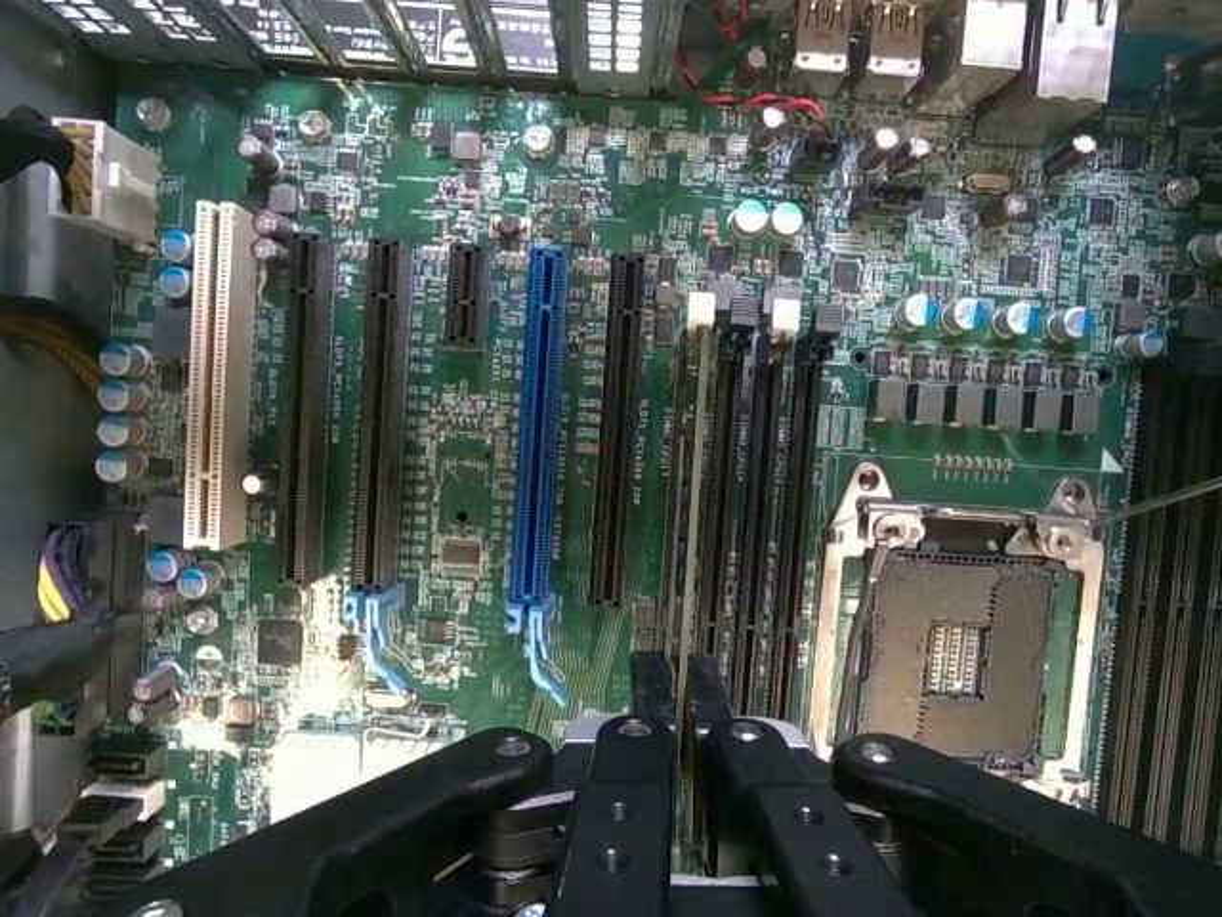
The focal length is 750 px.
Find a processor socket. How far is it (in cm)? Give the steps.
Pixel: (955, 650)
Opposite edges: (819, 604), (1097, 631)
Size in the image = √((1097 − 819)² + (631 − 604)²) = 279 px
Physical size ≈ 7.7 cm
Distance = focal length × physical size ÷ size in the image = 750 × 7.7 ÷ 279 = 20.7 cm
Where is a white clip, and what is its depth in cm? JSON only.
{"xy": [701, 306], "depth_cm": 17.8}
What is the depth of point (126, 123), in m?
0.19
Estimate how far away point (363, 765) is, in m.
0.20
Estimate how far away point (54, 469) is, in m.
0.18
